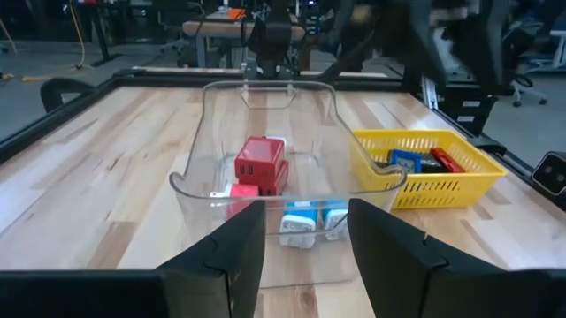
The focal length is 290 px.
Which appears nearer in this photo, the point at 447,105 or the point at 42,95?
the point at 42,95

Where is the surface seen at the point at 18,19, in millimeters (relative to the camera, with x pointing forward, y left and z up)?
(4221, 3956, 2109)

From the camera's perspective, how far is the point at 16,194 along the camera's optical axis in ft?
1.122

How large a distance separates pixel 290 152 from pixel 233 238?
15.52 inches

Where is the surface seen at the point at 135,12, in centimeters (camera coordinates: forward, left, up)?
(449.2, 236.2, 236.4)

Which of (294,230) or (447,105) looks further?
(447,105)

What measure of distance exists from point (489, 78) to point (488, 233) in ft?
0.574

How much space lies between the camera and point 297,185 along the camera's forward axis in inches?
15.21

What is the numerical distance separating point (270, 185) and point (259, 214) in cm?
24.3

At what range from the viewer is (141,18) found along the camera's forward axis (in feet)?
14.933

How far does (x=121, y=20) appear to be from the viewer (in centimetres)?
451.2

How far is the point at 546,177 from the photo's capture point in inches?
14.79

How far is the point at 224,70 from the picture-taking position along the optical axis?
855 millimetres

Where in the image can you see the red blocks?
[261, 165]

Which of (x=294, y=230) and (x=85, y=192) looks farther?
(x=85, y=192)

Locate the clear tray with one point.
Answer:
(264,93)

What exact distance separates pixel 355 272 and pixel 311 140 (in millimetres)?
258

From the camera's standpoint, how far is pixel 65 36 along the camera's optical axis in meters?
4.405

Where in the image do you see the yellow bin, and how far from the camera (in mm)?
[443,185], 318 mm

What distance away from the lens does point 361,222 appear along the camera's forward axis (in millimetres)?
92
